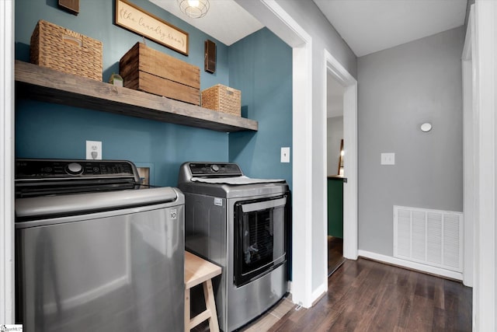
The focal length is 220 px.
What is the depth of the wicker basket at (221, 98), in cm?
191.3
